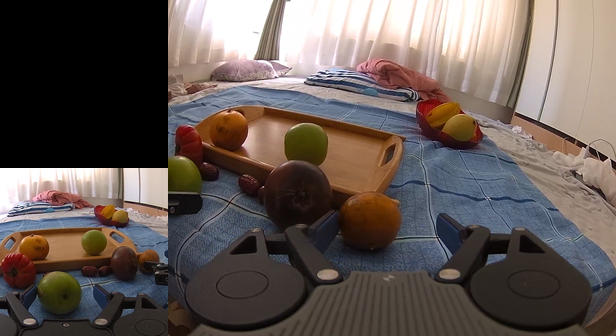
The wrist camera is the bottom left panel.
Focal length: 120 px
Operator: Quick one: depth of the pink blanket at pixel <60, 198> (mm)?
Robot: roughly 1157 millimeters
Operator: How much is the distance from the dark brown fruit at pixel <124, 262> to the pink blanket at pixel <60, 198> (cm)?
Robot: roughly 115.2 centimeters
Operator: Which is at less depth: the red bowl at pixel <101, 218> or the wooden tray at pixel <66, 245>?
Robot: the wooden tray
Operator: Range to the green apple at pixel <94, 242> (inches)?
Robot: roughly 10.8 inches
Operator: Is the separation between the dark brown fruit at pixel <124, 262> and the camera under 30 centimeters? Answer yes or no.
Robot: yes
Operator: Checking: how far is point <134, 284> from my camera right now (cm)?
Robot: roughly 20.3 centimeters
